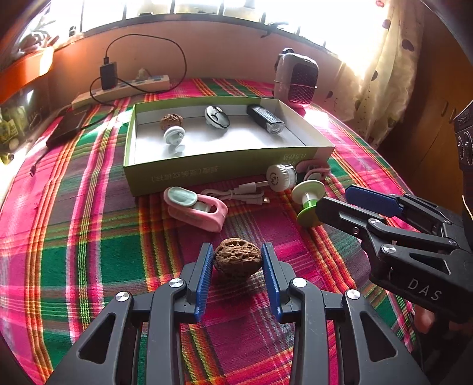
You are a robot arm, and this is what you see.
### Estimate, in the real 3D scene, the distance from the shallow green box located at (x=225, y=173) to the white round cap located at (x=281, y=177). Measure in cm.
5.2

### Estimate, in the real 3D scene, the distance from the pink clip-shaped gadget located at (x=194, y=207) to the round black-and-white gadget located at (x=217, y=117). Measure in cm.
15.5

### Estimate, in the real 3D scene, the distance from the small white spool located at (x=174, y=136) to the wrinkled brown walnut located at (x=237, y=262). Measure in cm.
15.2

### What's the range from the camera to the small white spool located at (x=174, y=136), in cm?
18.5

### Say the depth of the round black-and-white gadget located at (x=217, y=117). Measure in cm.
22.9

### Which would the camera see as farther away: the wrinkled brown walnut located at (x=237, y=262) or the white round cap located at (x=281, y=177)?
white round cap

